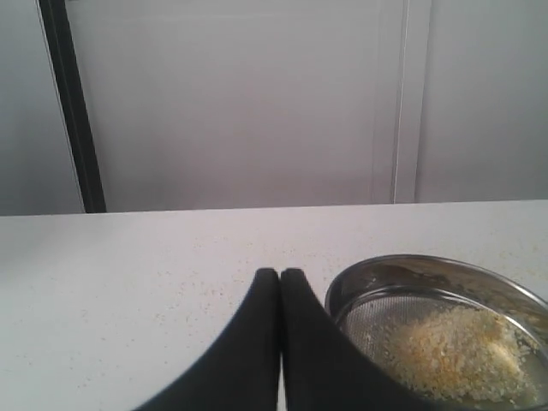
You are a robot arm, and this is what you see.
Query: I need the distance from the fingertips to the sieve.
Result: Around 38 cm to the sieve.
